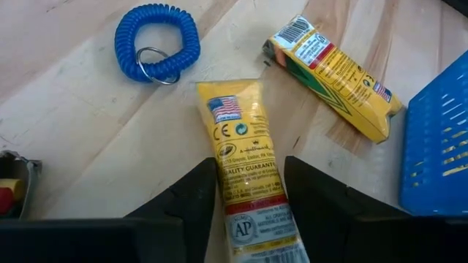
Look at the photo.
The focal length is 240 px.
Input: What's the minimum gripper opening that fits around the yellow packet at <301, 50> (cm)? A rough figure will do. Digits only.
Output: 3
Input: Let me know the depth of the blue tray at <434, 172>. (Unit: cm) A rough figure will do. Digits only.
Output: 12
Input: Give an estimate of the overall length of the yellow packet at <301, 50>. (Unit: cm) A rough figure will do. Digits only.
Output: 9
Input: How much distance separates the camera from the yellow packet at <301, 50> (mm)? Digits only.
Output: 147
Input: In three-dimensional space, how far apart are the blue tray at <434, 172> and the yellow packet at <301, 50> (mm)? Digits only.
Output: 99
